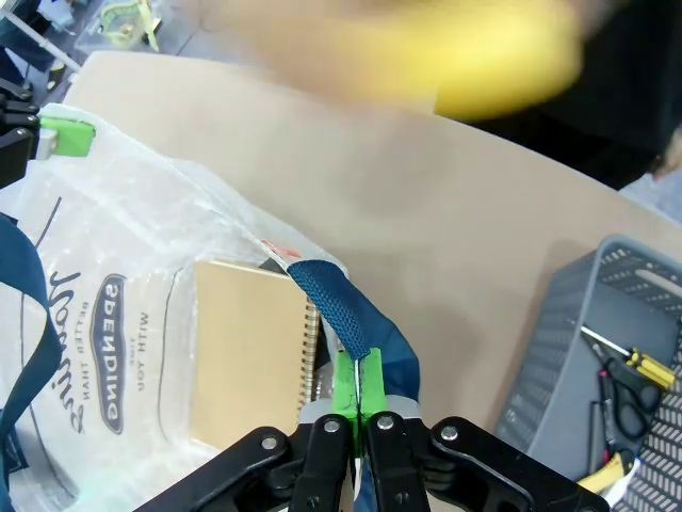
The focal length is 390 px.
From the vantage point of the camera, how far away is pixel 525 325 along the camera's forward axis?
327mm

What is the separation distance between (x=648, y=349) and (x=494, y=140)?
257mm

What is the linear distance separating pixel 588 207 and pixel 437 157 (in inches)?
6.27

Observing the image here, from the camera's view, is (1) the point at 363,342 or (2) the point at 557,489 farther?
(1) the point at 363,342

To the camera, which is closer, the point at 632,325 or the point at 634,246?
the point at 634,246

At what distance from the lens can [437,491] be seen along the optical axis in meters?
0.091

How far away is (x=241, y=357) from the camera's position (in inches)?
13.39

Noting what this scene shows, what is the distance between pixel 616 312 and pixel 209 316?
384 mm

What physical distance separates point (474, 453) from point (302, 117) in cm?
41.0

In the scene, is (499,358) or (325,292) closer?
(325,292)

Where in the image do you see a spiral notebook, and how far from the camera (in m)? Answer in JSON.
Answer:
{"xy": [249, 352], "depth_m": 0.338}

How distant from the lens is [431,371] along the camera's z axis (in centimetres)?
34.3

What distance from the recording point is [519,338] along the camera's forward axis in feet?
1.072

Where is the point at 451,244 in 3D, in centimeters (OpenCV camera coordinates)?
(9.8, -1.8, 35.4)

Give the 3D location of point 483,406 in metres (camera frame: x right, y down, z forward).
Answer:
(0.127, 0.132, 0.326)

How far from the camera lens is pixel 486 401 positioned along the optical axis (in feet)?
1.071

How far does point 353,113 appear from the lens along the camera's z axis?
40.3 centimetres

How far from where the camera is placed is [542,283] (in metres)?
0.327
